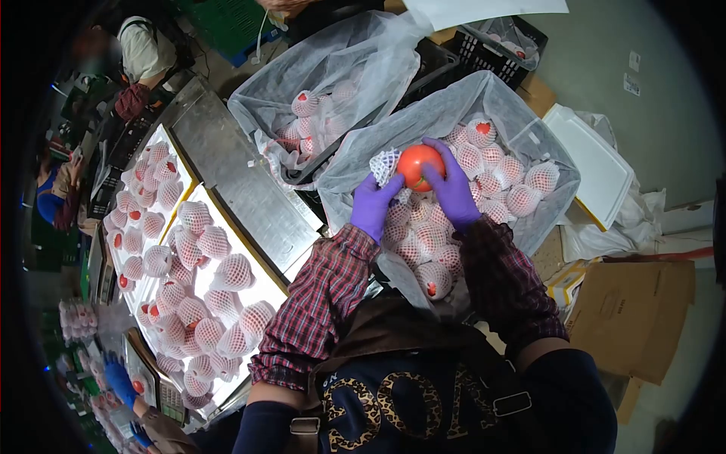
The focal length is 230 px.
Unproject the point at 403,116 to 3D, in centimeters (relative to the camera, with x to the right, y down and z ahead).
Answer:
(4.5, -21.1, 38.6)

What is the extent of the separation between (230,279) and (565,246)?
189.3 centimetres

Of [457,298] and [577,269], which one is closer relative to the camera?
[457,298]

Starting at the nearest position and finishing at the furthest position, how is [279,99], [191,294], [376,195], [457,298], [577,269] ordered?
[376,195] < [457,298] < [191,294] < [279,99] < [577,269]

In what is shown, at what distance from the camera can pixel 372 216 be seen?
1.085ft

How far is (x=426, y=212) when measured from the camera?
553 mm

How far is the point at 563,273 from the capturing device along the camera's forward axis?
1.237 metres

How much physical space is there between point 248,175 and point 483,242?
22.42 inches

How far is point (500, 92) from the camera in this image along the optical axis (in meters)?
0.421

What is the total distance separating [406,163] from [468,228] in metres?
0.137

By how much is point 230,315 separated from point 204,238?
0.183 metres

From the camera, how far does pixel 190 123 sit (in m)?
0.587

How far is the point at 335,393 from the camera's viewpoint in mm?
188

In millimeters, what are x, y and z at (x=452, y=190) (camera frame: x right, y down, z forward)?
(108, -59, 324)

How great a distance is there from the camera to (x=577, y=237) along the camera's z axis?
112.7cm

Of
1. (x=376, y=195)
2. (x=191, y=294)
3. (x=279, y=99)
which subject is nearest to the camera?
(x=376, y=195)

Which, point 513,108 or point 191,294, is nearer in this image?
point 513,108

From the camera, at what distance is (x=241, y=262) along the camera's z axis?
43.6 cm

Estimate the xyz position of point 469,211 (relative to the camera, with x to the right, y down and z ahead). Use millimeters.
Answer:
(138, -31, 331)

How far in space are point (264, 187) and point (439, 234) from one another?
450mm

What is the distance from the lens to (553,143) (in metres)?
0.389

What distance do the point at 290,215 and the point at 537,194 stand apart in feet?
1.890

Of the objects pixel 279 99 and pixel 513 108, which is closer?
pixel 513 108
